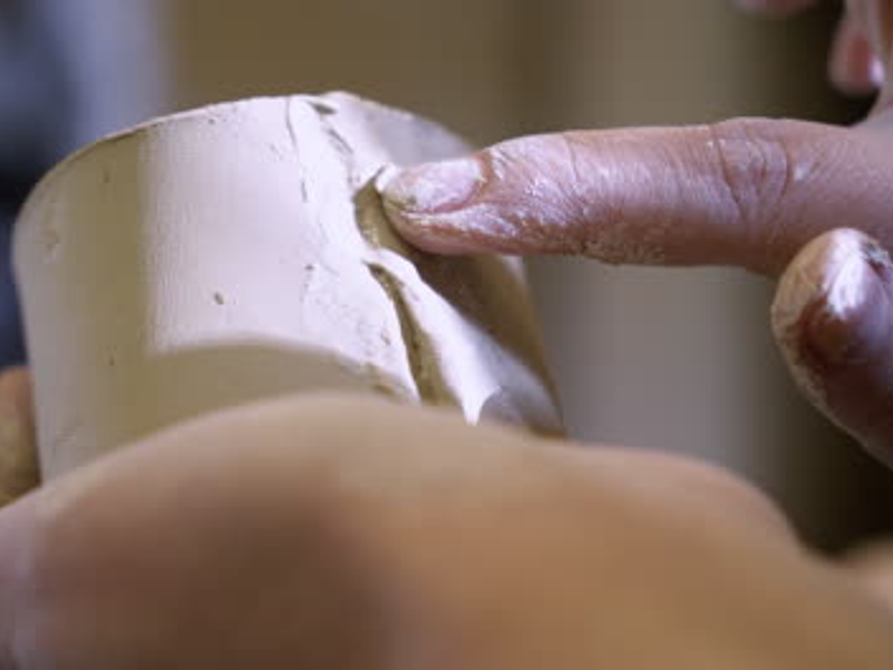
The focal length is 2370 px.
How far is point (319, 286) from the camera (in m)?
0.28
